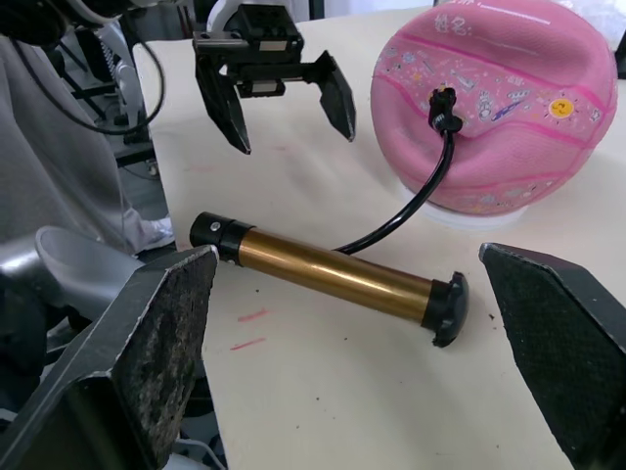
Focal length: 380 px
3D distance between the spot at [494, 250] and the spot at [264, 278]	0.213 m
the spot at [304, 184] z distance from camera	0.374 m
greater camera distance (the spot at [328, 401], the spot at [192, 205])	The spot at [192, 205]
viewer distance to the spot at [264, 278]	0.290 m
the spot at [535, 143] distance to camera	0.234 m
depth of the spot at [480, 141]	0.257 m
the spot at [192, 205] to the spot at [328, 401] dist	0.222 m
